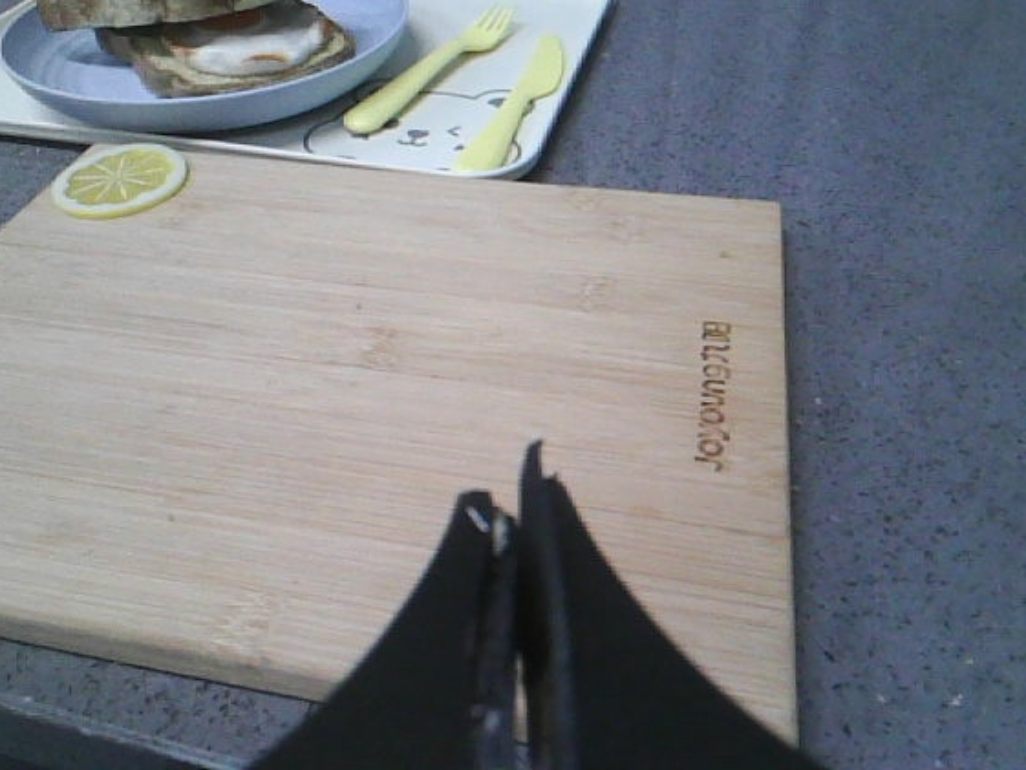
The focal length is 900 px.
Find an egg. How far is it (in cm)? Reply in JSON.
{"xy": [269, 39], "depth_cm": 46.8}
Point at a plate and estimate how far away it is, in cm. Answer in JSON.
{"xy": [66, 70], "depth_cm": 51.0}
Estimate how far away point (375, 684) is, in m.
0.07
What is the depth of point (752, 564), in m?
0.25
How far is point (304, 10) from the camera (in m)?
0.49
